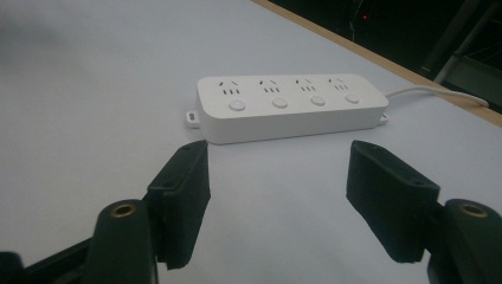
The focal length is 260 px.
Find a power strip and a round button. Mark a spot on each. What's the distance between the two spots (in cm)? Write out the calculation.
Power strip: at (253, 108), depth ≈ 23.1 cm
Round button: at (236, 104), depth ≈ 22.9 cm
Gap in the image plane ≈ 1.6 cm
Depth gap = 23.1 - 22.9 = 0.2 cm
Total distance = √(gap in the image plane² + depth gap²) = √(1.6² + 0.2²) = 1.6 cm
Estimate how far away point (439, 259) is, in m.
0.066
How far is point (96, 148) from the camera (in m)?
0.211
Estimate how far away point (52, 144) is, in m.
0.207
